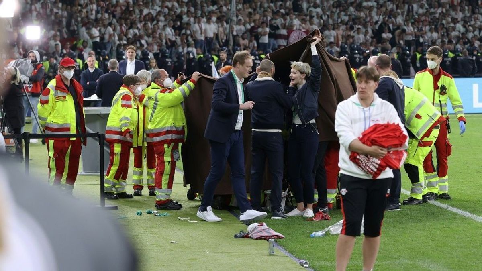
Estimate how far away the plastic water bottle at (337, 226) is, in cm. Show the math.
Edges: (339, 220), (339, 233)
True size ≈ 12.9 cm
Size in the image = 233 - 220 = 13 px
Focal length ≈ 1420 px
Distance = focal length · true size / size in the image = 1420 · 12.9 / 13 = 1409.1 cm
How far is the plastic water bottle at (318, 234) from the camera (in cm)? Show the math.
Edges: (309, 235), (325, 233)
True size ≈ 15.5 cm
Size in the image = √((325 - 309)² + (235 - 233)²) = 16 px
Distance = focal length · true size / size in the image = 1420 · 15.5 / 16 = 1375.6 cm
